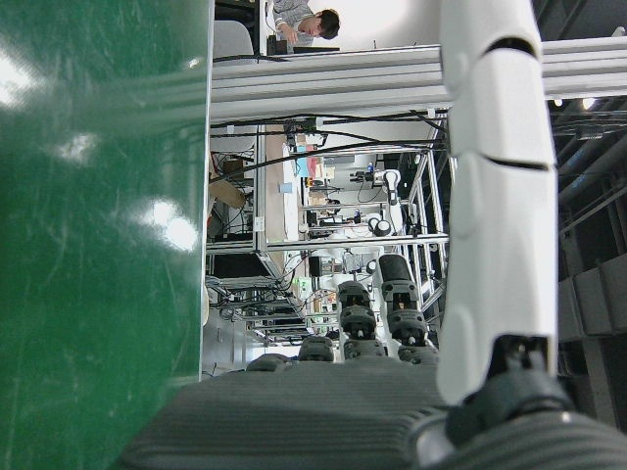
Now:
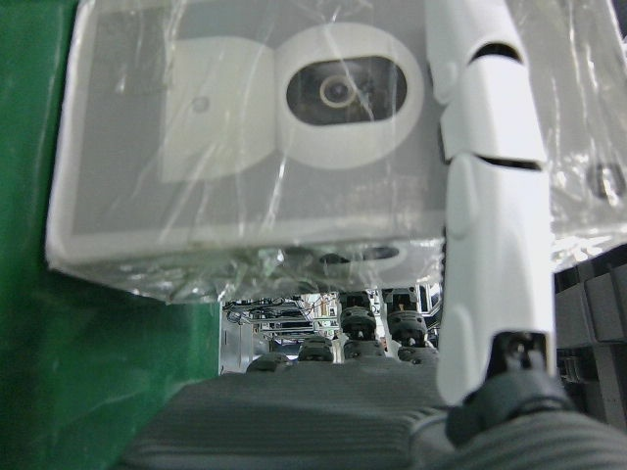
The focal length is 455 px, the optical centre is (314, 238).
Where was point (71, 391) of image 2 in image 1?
[53, 345]
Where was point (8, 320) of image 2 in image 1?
out of view
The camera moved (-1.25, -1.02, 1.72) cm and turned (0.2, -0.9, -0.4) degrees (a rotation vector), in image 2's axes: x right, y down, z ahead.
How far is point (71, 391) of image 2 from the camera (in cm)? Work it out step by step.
Same point in image 1: (53, 345)
Lens distortion: small
Without the rotation = (53, 345) rotated by (-0.2, 0.9, 0.4) degrees = (61, 344)
Disparity in y = 344 - 391 = -47 px
Pixels from centre = 344 - 238 = 106 px
Depth = (focal length * move down - pixels from centre * move ahead) / disparity = (455 * (-1.02) - 106 * 1.72) / (-47) = (-464.1 - 182.32) / (-47) = -646.42 / (-47) = 13.8 cm
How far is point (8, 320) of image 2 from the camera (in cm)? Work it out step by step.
Same point in image 1: out of view, so can't triangulate
Depth ~ 11.1 cm
